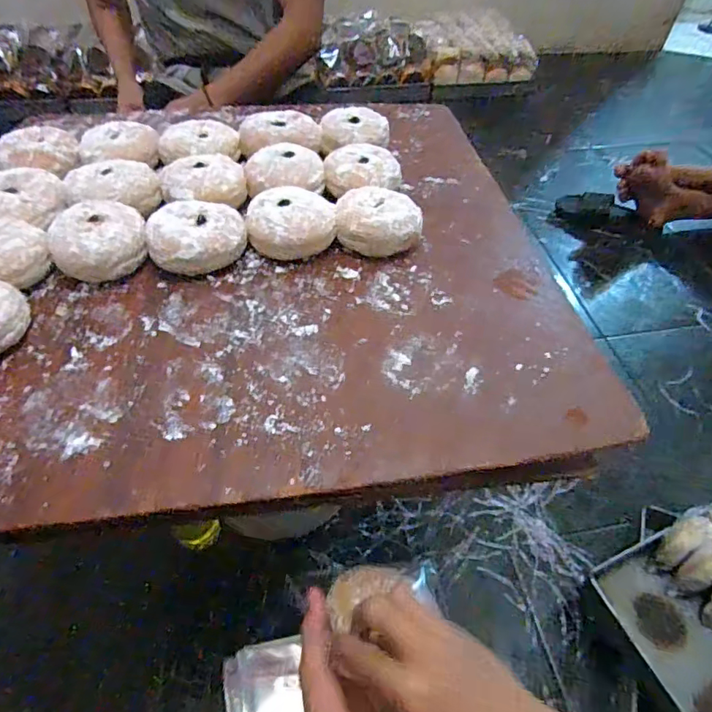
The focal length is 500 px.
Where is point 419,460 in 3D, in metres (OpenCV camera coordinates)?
(0.046, 0.075, 0.363)

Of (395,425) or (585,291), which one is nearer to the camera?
(395,425)

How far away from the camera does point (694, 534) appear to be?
27.47 inches

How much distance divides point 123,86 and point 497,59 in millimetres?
1298

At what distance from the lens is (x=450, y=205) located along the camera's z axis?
561 millimetres

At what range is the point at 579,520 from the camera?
2.798 feet

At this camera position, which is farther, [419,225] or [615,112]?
[615,112]

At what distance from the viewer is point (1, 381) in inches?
15.29

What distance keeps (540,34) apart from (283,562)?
2.282 metres

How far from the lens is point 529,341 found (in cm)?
43.6

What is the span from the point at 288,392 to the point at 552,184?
4.576 ft

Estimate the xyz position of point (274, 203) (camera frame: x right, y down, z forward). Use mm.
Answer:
(-78, -146, 482)

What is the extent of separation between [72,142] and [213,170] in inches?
7.60

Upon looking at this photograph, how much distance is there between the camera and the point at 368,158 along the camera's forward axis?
21.47 inches

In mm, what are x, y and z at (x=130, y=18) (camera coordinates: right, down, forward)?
(-449, -671, 1003)

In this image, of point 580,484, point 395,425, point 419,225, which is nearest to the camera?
point 395,425

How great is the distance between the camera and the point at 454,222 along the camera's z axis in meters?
0.541

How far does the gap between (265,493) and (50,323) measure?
25.0 cm

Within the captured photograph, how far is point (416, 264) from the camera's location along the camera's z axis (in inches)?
19.54

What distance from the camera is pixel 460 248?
0.512m

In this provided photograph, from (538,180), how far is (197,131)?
48.53 inches

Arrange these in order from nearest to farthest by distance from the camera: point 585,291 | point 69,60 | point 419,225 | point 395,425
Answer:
point 395,425, point 419,225, point 585,291, point 69,60

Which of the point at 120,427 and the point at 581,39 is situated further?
the point at 581,39
